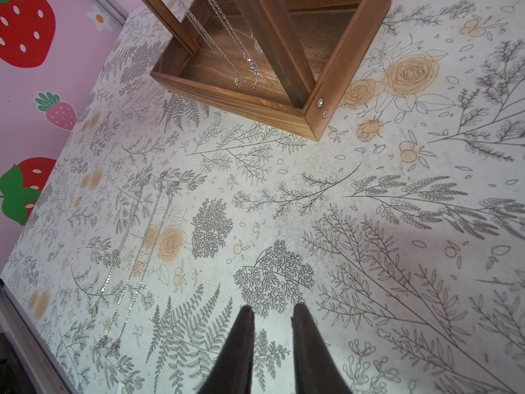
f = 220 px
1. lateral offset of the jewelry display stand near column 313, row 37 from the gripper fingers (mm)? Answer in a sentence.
The left-right offset of the jewelry display stand near column 313, row 37 with respect to the end effector is 46 millimeters right.
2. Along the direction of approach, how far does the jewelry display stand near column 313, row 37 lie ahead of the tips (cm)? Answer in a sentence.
In the pointing direction, the distance still to close between the jaws and the jewelry display stand near column 313, row 37 is 24.0 centimeters.
